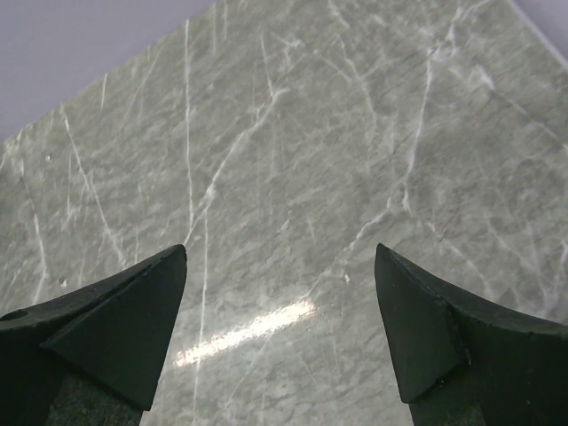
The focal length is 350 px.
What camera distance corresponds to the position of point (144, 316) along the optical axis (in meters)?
0.11

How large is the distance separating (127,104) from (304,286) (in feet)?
1.21

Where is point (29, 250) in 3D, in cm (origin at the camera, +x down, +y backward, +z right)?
(5.6, -48.4, -36.6)

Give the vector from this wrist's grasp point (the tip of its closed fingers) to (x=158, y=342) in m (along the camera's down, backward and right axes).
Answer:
(0.027, 0.029, -0.040)

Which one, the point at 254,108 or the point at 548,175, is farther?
the point at 254,108

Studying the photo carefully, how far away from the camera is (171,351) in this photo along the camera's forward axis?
0.37m

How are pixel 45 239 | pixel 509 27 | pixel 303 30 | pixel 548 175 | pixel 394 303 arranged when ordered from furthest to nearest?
pixel 45 239, pixel 303 30, pixel 509 27, pixel 548 175, pixel 394 303

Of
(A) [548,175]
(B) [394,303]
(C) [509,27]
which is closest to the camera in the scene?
(B) [394,303]

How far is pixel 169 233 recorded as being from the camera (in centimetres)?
41.2

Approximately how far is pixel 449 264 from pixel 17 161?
0.63m

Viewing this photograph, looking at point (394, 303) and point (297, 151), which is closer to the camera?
point (394, 303)

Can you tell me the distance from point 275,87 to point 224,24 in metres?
0.14

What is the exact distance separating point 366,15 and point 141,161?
33.1 centimetres

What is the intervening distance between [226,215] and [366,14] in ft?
0.93

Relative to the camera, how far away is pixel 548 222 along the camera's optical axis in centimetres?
28.8

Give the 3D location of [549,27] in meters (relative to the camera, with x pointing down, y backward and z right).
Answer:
(-0.175, -0.329, 0.247)

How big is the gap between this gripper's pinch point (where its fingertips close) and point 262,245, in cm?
22.2

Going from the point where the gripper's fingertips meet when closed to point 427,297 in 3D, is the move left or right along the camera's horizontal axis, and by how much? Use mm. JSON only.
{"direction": "right", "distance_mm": 41}

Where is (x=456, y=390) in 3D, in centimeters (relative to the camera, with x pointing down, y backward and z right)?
(4.0, -7.6, 3.7)

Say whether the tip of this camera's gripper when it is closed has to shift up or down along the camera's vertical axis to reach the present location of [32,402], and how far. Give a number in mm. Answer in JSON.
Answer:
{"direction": "down", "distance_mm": 18}

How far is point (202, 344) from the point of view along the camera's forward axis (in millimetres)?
362

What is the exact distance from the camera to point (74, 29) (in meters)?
0.46

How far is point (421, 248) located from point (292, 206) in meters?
0.13

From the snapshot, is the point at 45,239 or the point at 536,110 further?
the point at 45,239

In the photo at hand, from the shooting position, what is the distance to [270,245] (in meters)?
0.37

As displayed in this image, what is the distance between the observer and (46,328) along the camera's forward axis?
67 mm

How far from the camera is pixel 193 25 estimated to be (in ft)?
1.61
